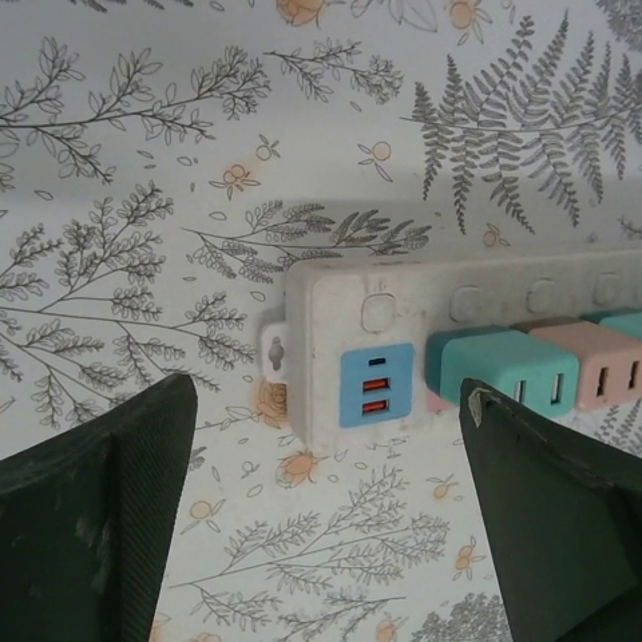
How much does the wrist need to advance for the fingertips to be even with the power strip at 345,306?
[a] 2.1 centimetres [b] 5.4 centimetres [c] 3.4 centimetres [d] 8.7 centimetres
-> b
How close are the fingertips to the teal plug at 523,367, distance-wise?
[a] 11.8 centimetres [b] 5.5 centimetres [c] 8.0 centimetres [d] 3.7 centimetres
-> c
remaining fingertip advance to the blue outlet at 375,384?
[a] 4.1 centimetres [b] 2.5 centimetres
-> a
Q: lateral offset of the power strip at 345,306 from the end effector's fingertips. I need it in centimeters.
-> right by 0.8 centimetres
